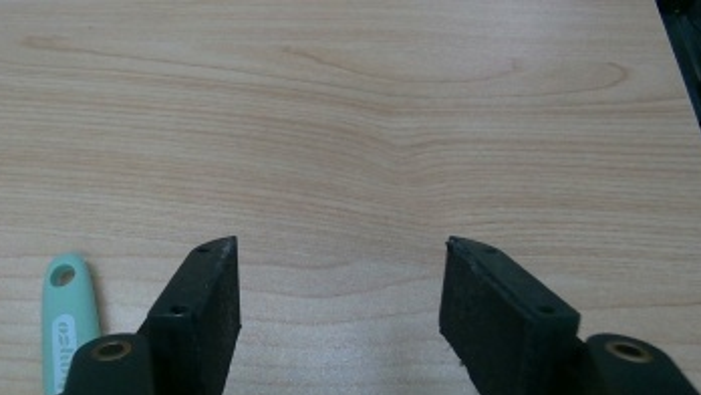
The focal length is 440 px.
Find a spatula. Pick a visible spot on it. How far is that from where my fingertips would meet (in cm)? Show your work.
Where the fingertips would meet: pixel (340, 267), depth ≈ 11.2 cm
Spatula: pixel (65, 323), depth ≈ 13.2 cm
Ahead = object depth - fingertip depth = 13.2 - 11.2 = 2.0 cm
Right of the fingertips ≈ -8.1 cm
Down from the fingertips ≈ 1.8 cm
Total distance = sqrt(ahead^2 + right^2 + down^2) = sqrt(2.0^2 + (-8.1)^2 + 1.8^2) = 8.5 cm
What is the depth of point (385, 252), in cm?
14.6
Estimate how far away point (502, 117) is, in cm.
16.8
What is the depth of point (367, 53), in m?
0.18
